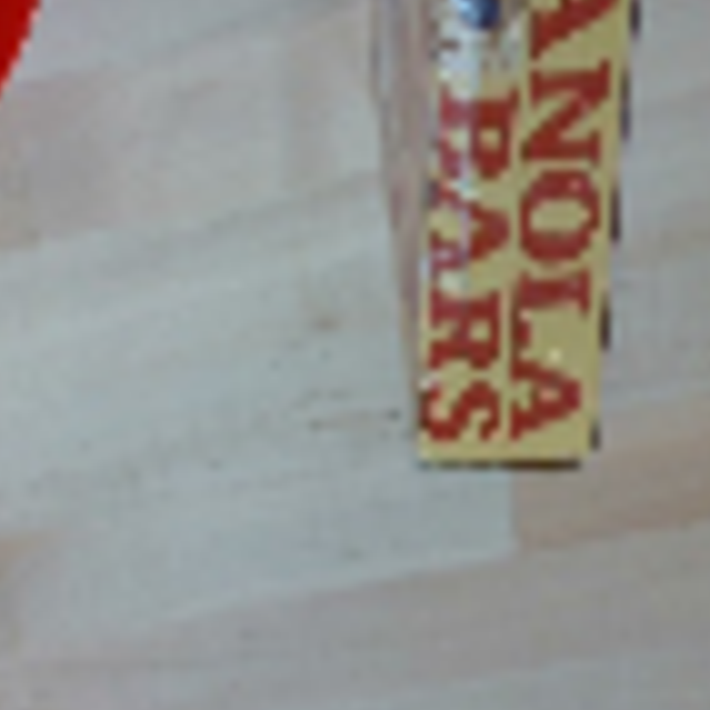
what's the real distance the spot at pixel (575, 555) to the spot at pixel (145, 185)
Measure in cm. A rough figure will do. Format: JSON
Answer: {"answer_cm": 17}
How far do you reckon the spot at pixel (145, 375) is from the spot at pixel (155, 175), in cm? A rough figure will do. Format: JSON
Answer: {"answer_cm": 5}
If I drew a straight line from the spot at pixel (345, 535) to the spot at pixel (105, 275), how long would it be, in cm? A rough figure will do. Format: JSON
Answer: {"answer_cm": 10}
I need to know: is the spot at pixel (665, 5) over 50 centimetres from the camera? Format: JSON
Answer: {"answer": false}
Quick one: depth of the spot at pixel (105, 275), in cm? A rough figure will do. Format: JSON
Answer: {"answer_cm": 36}
